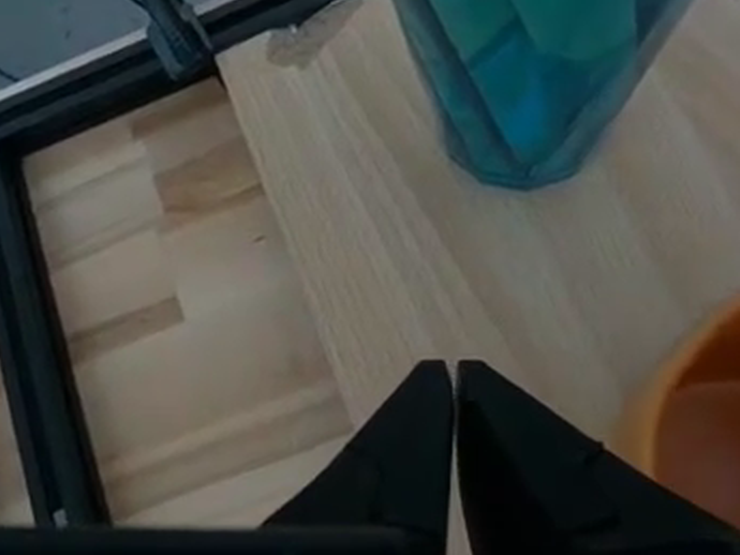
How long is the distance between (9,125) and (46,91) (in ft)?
0.076

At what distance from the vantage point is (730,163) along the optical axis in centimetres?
24.1

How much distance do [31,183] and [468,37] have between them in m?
0.258

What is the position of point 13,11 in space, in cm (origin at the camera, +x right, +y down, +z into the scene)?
(-75.7, -56.6, 148.7)

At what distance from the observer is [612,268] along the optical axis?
0.783ft

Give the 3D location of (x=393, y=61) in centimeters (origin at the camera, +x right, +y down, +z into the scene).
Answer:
(0.9, -8.5, 27.2)

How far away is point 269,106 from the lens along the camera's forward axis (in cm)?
27.6

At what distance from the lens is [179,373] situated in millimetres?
300

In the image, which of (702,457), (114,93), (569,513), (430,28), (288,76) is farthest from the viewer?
(114,93)

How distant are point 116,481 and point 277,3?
8.71 inches

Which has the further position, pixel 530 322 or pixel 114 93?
pixel 114 93

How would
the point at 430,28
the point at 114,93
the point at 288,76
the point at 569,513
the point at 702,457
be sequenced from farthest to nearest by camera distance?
the point at 114,93 > the point at 288,76 > the point at 702,457 > the point at 430,28 > the point at 569,513

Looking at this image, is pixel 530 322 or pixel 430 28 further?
pixel 530 322

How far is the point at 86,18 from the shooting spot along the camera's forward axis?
4.757ft

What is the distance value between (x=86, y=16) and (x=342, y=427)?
4.715 feet

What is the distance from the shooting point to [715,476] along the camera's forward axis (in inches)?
8.51

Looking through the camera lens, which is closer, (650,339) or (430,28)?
(430,28)

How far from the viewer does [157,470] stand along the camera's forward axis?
29.1cm

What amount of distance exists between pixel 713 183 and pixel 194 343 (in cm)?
21.5

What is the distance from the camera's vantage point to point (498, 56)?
0.156m

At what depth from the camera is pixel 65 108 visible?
0.325 meters

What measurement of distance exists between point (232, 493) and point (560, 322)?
14.9cm

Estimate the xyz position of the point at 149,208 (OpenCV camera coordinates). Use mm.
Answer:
(-101, -31, 321)
